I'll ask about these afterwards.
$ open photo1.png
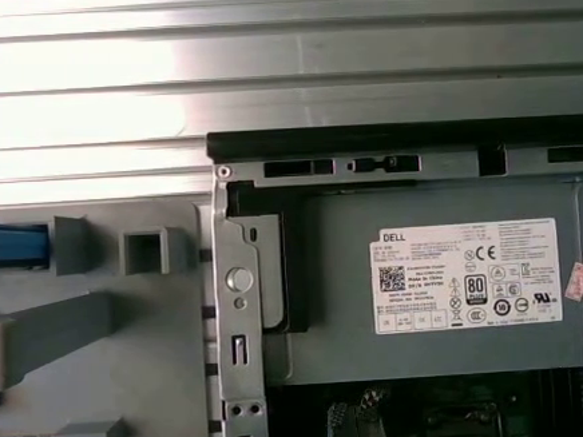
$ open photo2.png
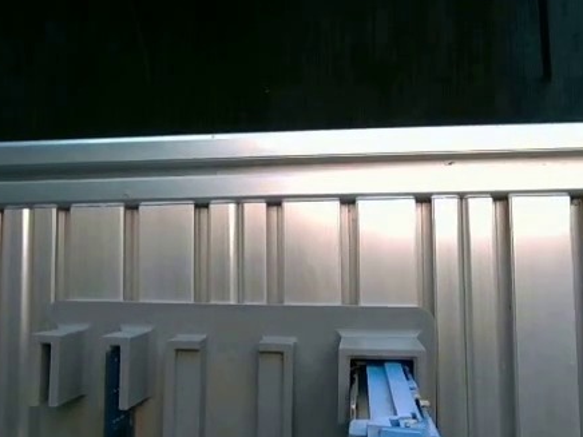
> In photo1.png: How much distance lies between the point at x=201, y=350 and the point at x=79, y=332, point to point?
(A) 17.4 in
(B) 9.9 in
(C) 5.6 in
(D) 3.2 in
D
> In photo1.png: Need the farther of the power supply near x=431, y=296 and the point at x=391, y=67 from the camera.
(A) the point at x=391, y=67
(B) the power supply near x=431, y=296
A
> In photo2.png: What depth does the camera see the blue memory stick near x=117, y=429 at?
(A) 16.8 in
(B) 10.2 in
B
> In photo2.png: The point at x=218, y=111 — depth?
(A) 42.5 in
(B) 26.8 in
A
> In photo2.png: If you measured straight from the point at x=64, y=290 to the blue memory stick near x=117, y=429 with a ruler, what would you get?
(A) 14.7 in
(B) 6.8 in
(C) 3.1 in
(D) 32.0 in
C
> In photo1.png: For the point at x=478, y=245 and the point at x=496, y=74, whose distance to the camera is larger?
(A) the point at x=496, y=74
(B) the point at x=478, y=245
A
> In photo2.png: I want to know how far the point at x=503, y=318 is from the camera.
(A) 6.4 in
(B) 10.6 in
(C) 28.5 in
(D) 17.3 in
B
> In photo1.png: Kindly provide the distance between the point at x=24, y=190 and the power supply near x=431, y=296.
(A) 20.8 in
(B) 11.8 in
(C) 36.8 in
B
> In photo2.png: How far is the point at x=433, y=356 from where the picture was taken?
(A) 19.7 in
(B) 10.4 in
B
